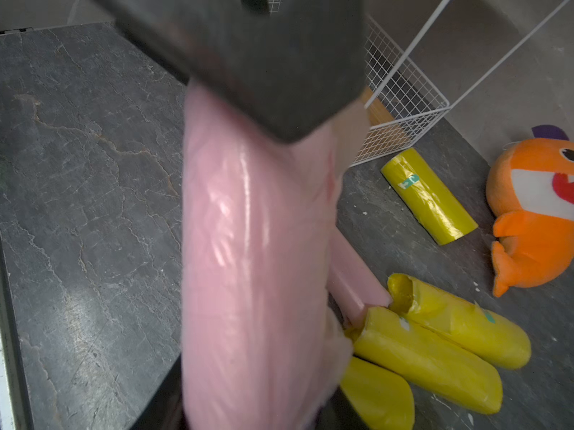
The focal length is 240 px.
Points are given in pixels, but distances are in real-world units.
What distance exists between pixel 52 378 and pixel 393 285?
14.21 inches

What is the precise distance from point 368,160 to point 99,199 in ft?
1.259

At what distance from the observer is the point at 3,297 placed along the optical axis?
0.192 meters

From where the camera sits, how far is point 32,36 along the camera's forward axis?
0.318 meters

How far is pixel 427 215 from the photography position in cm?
35.9

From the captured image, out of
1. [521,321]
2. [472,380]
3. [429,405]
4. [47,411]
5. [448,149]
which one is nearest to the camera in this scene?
[47,411]

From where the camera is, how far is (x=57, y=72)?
1.004ft

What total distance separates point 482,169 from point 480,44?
19.9cm

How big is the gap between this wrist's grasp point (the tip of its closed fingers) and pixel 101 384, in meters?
0.204

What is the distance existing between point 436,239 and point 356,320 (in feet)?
0.599

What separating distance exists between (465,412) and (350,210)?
239 millimetres

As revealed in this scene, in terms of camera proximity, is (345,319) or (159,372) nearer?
(159,372)

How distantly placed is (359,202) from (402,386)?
0.209 metres

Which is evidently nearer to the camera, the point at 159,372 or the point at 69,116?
the point at 159,372

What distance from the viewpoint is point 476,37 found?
467 millimetres

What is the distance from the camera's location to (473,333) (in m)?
0.278

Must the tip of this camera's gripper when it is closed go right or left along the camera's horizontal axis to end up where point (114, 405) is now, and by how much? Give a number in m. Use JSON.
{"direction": "left", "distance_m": 0.138}

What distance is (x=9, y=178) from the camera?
232 mm

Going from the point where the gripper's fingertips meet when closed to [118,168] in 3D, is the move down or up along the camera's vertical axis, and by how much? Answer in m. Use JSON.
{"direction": "up", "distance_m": 0.105}

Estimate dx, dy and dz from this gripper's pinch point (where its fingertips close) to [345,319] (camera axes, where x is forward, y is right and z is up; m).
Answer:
(0.182, 0.075, -0.056)

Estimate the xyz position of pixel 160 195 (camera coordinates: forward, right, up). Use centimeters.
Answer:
(28.0, -15.9, 2.3)

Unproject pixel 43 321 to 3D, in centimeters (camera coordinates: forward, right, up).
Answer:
(19.6, -22.9, -9.4)

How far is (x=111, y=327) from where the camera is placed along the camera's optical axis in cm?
21.2

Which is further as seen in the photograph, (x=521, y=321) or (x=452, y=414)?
(x=521, y=321)

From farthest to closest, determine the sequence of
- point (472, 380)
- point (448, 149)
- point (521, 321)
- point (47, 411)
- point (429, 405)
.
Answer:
1. point (448, 149)
2. point (521, 321)
3. point (429, 405)
4. point (472, 380)
5. point (47, 411)

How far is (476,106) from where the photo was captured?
0.500 meters

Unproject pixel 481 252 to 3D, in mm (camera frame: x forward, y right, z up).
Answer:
(396, 278, -51)
